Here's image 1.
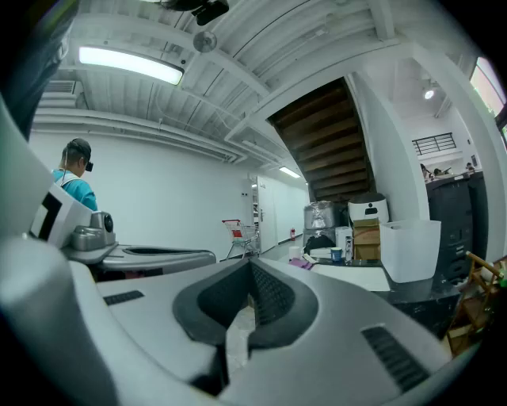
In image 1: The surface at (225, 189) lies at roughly 256 centimetres from the camera.
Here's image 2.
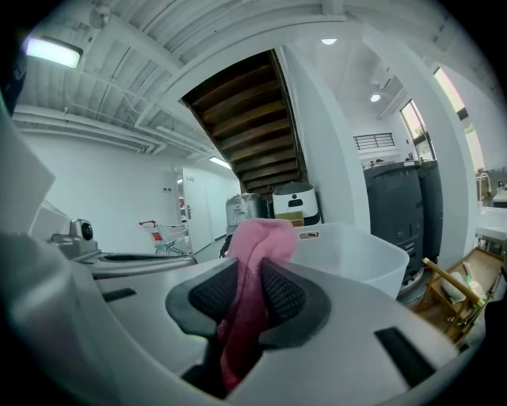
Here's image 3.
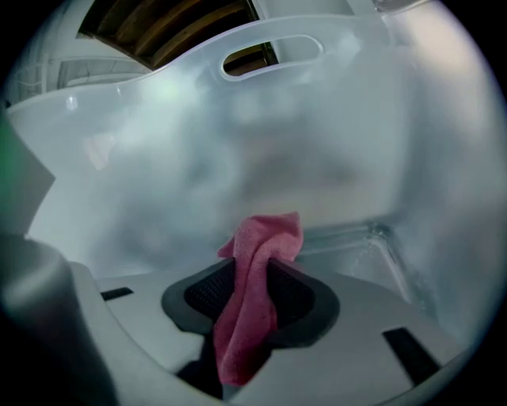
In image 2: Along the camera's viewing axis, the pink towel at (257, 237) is 12 centimetres out.
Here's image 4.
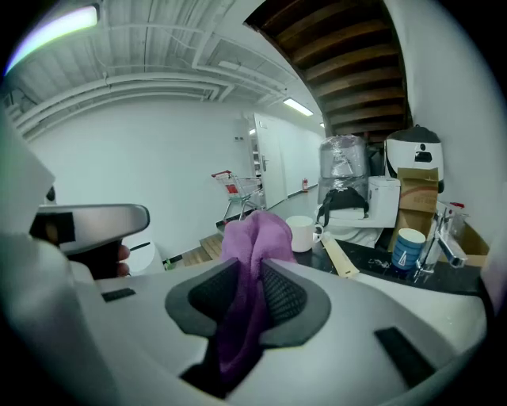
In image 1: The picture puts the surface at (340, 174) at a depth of 213 centimetres.
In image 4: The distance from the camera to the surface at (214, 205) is 194 centimetres.
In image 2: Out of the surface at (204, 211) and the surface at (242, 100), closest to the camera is the surface at (242, 100).
